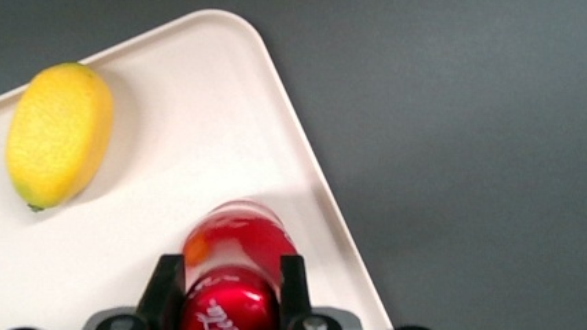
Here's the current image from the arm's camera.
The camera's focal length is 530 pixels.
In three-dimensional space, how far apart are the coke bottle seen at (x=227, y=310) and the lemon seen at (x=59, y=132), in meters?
about 0.192 m
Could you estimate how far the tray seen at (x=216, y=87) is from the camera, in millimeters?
about 339 mm
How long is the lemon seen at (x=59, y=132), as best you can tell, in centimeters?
about 8.2 cm
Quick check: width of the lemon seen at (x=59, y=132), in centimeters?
about 5.4 cm
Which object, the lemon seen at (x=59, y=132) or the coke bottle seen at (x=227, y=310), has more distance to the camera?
the lemon
